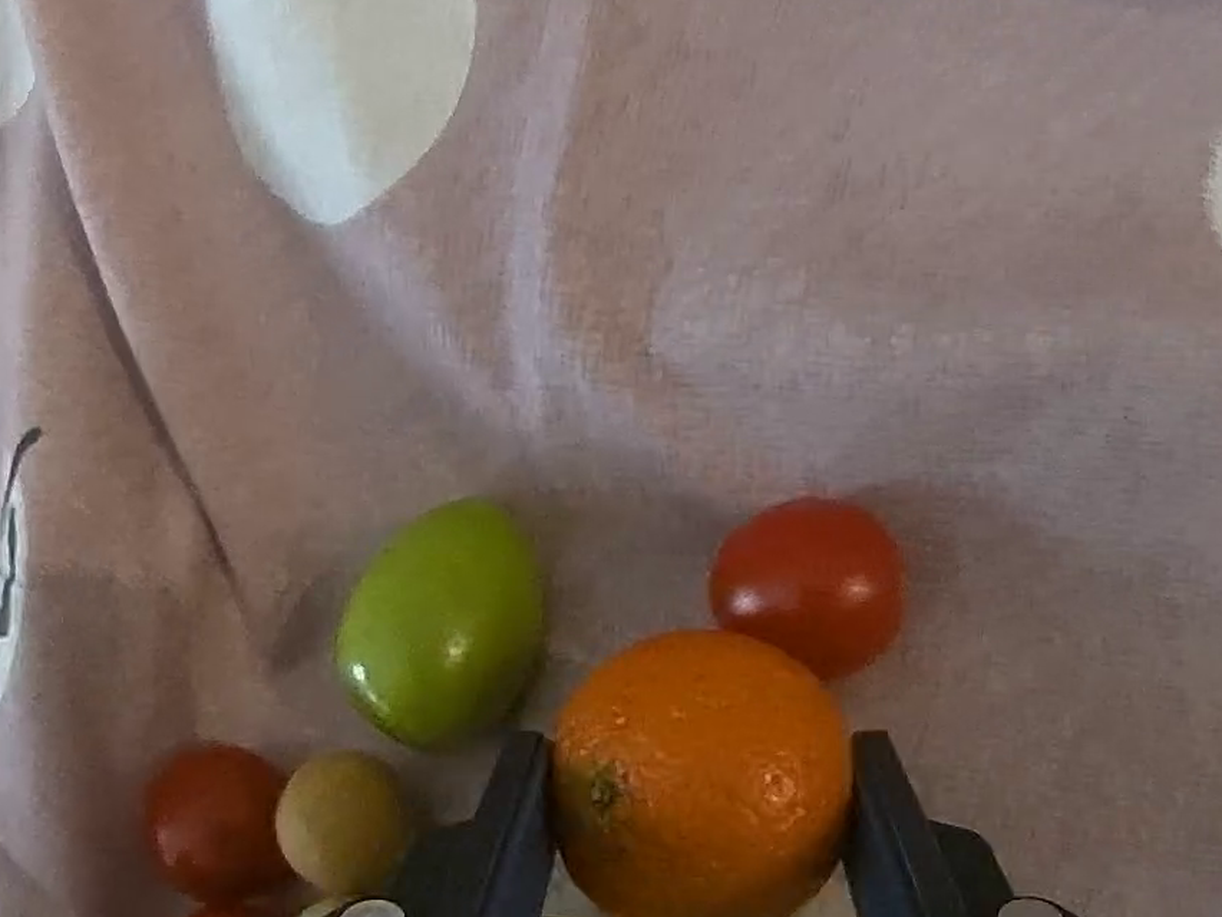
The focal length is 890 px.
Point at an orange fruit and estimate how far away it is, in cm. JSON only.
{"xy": [700, 758], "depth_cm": 10.1}
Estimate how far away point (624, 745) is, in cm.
10.3
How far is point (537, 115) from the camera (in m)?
0.139
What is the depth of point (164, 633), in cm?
15.3
